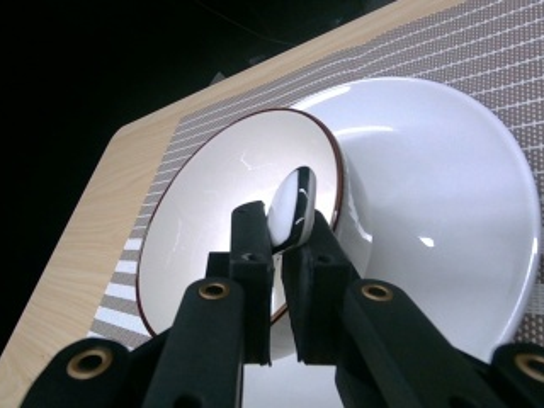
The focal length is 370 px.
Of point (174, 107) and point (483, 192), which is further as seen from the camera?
point (174, 107)

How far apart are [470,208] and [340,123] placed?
91 mm

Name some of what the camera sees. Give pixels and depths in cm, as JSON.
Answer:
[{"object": "spoon", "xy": [291, 208], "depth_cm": 9.0}, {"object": "bowl", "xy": [216, 196], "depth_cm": 19.3}]

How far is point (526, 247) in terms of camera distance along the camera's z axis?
0.140m

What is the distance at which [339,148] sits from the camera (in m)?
0.139

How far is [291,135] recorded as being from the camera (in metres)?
0.165

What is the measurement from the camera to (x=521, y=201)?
148mm

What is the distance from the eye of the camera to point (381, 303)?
6.7 cm

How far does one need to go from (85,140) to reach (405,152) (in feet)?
3.547

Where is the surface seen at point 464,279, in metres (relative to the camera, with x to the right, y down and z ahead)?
(0.075, 0.030, 0.152)

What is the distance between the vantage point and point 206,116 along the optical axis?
0.375m

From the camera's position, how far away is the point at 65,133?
1.017 m

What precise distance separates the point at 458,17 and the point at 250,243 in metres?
0.220

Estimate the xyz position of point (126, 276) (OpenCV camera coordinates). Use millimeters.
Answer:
(-131, 65, 321)

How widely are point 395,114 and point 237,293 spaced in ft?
0.563

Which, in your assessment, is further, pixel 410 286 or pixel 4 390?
pixel 4 390

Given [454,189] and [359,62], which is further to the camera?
[359,62]

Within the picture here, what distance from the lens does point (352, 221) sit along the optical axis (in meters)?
0.129
